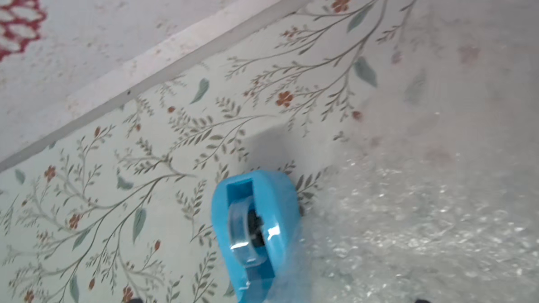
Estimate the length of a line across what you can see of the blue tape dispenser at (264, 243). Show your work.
Actual span ~ 5.6 cm
Edges: (221, 252), (299, 237)
Span in pixels = sqrt((299 - 221)**2 + (252 - 237)**2) = 79 px
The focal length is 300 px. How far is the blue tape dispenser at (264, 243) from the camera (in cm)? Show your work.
Depth = focal length * actual span / span in pixels = 300 * 5.6 / 79 = 21.3 cm
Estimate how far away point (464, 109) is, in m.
0.212
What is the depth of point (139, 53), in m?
0.345
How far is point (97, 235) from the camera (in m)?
0.312
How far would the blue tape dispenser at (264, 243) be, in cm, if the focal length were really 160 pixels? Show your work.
Depth = focal length * actual span / span in pixels = 160 * 5.6 / 79 = 11.3 cm
